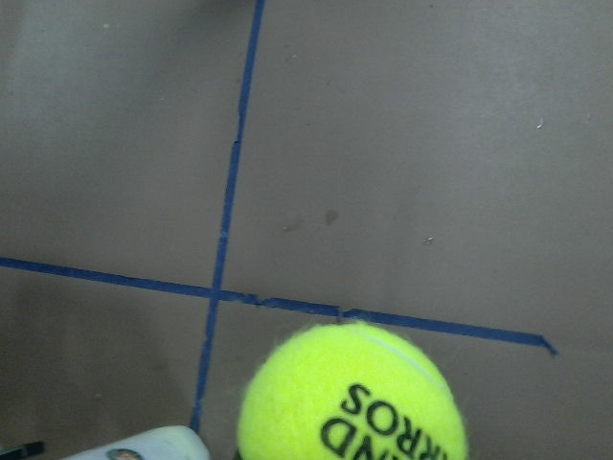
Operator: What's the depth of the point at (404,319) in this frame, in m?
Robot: 0.411 m.
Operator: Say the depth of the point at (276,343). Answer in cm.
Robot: 42.9 cm.
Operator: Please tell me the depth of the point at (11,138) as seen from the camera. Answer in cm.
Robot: 52.5 cm.
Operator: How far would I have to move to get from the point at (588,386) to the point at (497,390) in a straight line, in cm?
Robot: 7.4 cm.
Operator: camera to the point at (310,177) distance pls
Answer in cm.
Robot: 45.0 cm.
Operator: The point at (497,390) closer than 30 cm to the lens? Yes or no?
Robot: No.
